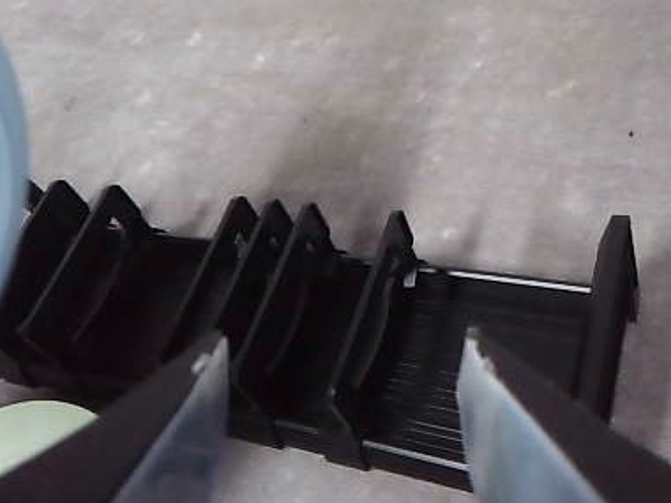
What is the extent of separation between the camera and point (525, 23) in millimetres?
547

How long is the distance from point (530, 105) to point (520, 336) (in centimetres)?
16.6

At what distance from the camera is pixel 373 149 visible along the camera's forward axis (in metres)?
0.53

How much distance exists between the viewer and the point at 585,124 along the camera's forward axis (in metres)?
0.48

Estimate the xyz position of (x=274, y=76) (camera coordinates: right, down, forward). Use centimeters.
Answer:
(-4.7, -13.5, 60.8)

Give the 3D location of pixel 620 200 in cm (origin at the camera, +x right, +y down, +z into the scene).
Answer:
(16.1, -2.9, 44.6)

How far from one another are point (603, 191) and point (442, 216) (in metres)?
0.09

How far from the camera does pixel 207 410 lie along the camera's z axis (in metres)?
0.11

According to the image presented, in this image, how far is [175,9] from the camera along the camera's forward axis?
70.3 cm

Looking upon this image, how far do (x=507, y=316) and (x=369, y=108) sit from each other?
19.9 centimetres

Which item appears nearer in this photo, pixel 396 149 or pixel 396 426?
pixel 396 426

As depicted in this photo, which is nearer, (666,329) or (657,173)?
(666,329)

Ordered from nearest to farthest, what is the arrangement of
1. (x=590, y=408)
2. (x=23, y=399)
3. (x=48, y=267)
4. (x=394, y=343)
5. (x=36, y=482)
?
(x=36, y=482), (x=590, y=408), (x=394, y=343), (x=48, y=267), (x=23, y=399)

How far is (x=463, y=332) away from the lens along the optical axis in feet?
1.41

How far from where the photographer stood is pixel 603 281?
0.34m

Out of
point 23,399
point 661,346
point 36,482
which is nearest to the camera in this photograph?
point 36,482

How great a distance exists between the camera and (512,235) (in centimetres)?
45.9

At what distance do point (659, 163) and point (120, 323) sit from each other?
1.109 feet

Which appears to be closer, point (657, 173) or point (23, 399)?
point (657, 173)

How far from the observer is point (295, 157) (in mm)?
553

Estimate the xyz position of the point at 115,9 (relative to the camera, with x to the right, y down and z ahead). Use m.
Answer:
(-0.206, -0.227, 0.736)

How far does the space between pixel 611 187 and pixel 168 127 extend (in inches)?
13.31

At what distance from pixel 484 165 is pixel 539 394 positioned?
400mm
